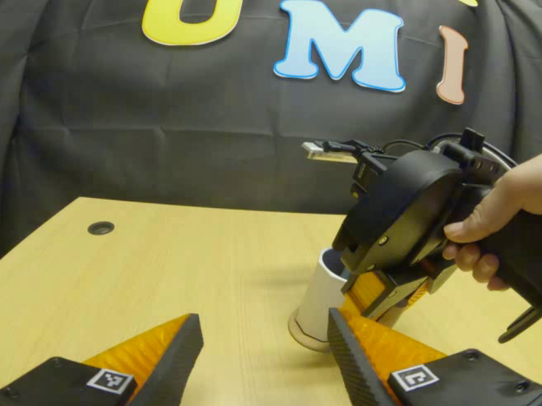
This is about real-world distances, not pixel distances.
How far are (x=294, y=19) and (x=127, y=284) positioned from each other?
0.851 m

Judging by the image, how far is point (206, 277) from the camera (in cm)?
42.0

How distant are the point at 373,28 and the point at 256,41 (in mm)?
376

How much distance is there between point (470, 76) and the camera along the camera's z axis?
0.634 metres

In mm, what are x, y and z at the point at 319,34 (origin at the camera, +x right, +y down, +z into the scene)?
(146, -555, 609)

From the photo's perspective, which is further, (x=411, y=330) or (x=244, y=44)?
(x=244, y=44)

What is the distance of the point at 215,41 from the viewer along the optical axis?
1.990ft

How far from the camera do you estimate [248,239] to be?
1.858ft

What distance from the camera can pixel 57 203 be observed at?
2.548 feet

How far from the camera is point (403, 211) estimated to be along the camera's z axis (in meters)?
0.126

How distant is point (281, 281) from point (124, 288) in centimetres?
26.5

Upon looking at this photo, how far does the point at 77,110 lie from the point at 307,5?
825 millimetres

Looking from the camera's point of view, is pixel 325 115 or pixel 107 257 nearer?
pixel 107 257

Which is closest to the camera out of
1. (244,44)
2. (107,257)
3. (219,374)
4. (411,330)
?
(219,374)

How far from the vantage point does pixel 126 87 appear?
0.639 meters

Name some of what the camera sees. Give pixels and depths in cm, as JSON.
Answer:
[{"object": "round pale coaster", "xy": [302, 336], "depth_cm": 30.6}, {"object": "white cup", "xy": [320, 295], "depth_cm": 27.7}, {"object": "wooden desk", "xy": [149, 265], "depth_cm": 42.7}]

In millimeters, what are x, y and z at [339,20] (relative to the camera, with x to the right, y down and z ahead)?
(211, -619, 589)

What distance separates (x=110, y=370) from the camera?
0.065 metres
